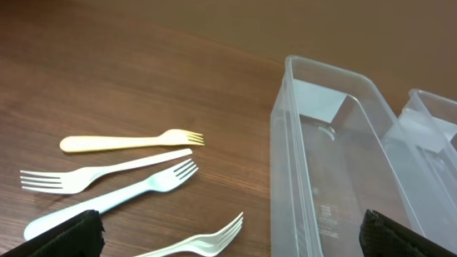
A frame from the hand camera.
Prompt: Should the end effector go left or right so it's aligned with the white fork near (164,180)?
Response: left

Prompt: Question for the scene: gripper goes 0.2 meters ahead in its facing direction — is the white fork near (164,180) still beyond it? Answer yes or no.
Response: no

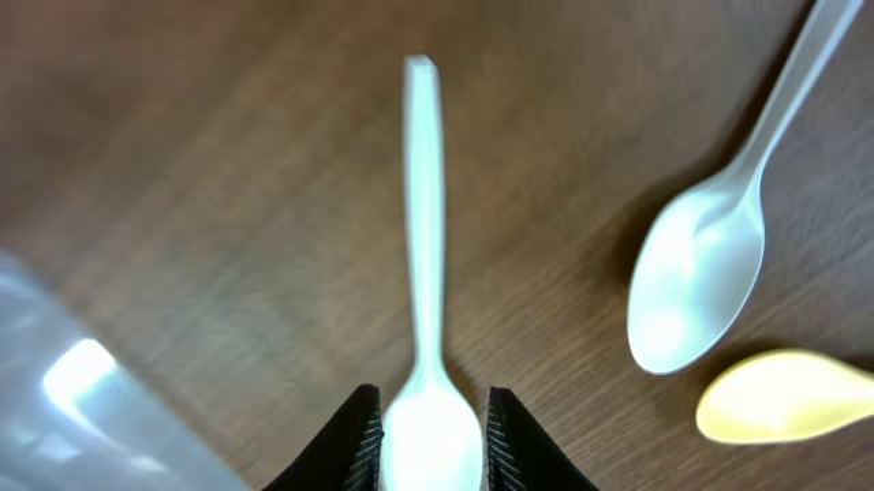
Prompt: Should the end effector go left or right so it's aligned with the white spoon near (699,259)?
Response: right

Prompt: Question for the scene: gripper goes 0.09 meters ahead in its facing direction — is the white spoon near (699,259) still beyond it? Answer yes or no.
Response: no

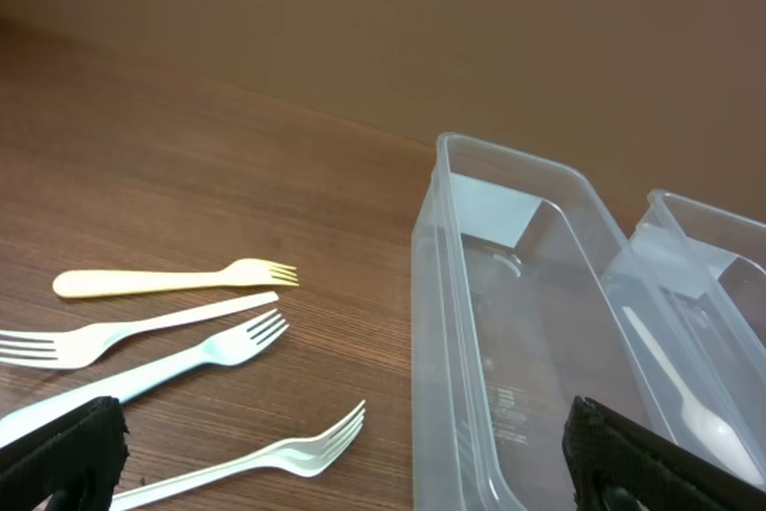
Prompt: Should the end effector go left or right so it's aligned with the white spoon near (707,425)?
Response: right

Prompt: Question for the scene: gripper goes 0.17 meters ahead in its facing direction — is the white spoon near (707,425) still beyond it? Answer yes or no.
Response: no

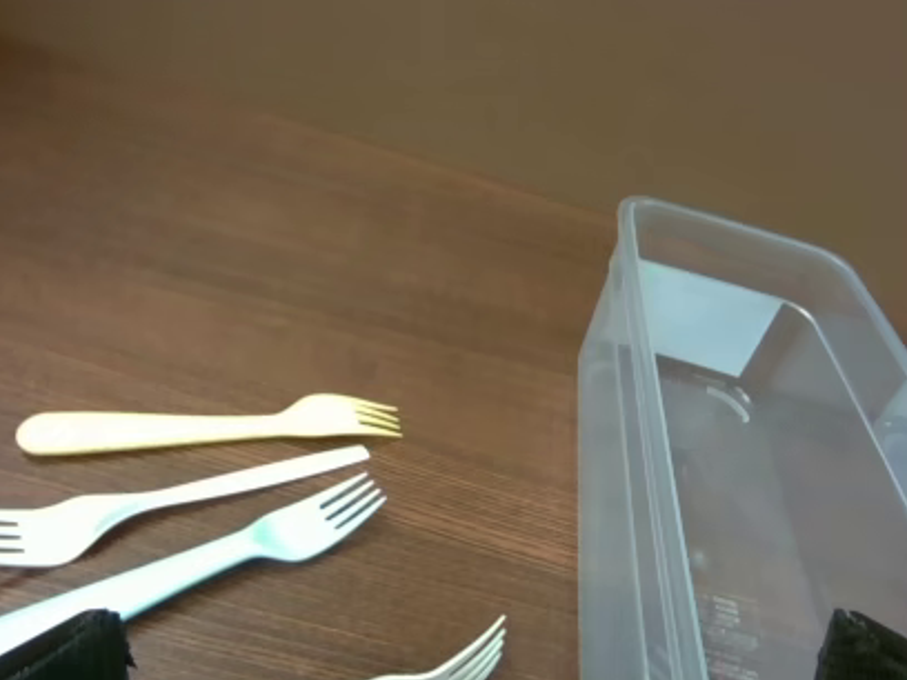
Prompt: Should the end effector go left or right so it's aligned with the white fork near (294,532)?
Response: left

Prompt: Question for the scene: gripper goes 0.26 meters ahead in its facing direction — is the white fork near (294,532) still beyond it? Answer yes or no.
Response: no

